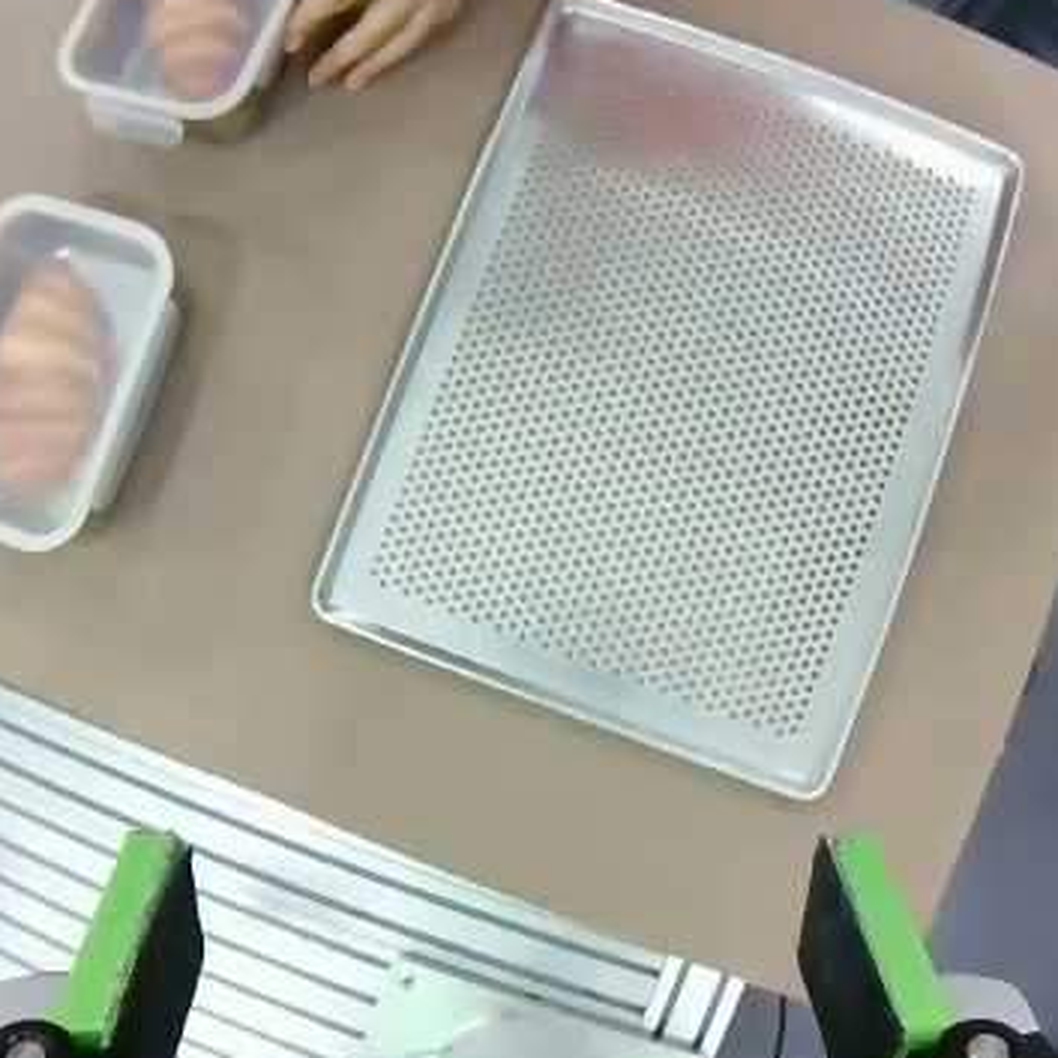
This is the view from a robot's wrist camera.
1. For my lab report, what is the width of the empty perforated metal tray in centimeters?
30.9
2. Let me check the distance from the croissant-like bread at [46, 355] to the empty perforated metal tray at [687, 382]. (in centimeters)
36.9
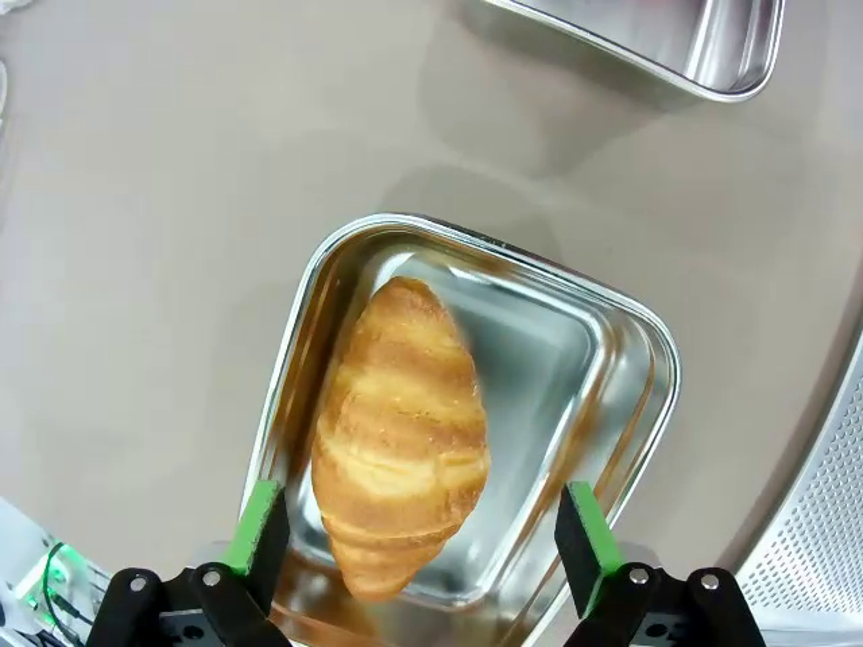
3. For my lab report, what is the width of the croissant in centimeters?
6.8
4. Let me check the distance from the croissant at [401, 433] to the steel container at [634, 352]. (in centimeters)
9.5
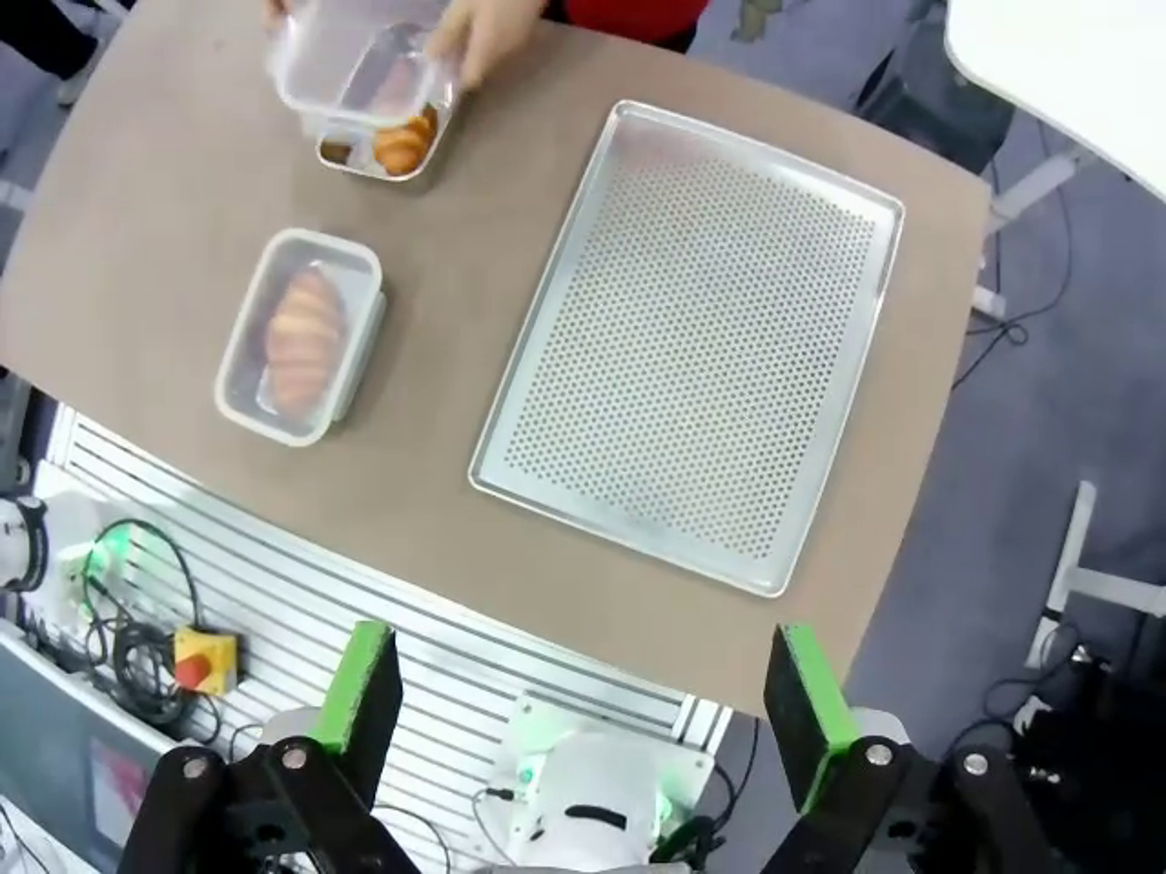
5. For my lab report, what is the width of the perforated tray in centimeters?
31.1
